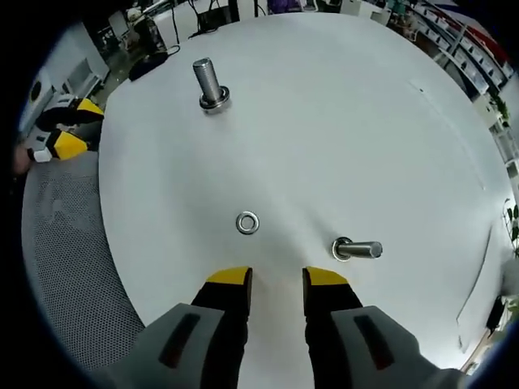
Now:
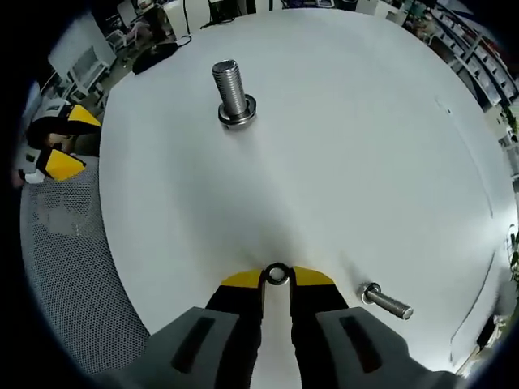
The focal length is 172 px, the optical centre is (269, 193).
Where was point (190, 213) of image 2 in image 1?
[174, 181]
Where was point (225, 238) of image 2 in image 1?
[201, 198]
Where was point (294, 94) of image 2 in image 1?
[264, 83]
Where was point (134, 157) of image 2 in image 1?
[130, 145]
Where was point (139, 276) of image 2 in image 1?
[128, 246]
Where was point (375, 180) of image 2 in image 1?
[337, 143]
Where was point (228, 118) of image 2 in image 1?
[206, 103]
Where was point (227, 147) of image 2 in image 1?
[206, 127]
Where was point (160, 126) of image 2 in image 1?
[152, 118]
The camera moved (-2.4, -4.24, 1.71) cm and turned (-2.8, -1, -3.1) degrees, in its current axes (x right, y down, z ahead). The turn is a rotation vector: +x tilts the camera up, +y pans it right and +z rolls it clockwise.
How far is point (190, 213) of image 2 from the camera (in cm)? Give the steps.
In image 1: (174, 181)
Lens distortion: too large to triangulate
Depth ≈ 13.9 cm
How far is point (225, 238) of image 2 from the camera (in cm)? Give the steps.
In image 1: (201, 198)
Lens distortion: small
With the camera's turn undone = (201, 198) rotated by (2.8, 1, 3.1) degrees = (204, 186)
Shift in y = 186 - 238 = -52 px
Pixels from centre = 186 - 193 = -7 px
Depth = (focal length · move down - pixels from centre · move ahead) / shift = (172 · (-4.24) - (-7) · 1.71) / (-52) = (-729.28 - (-11.97)) / (-52) = -717.31 / (-52) = 13.8 cm
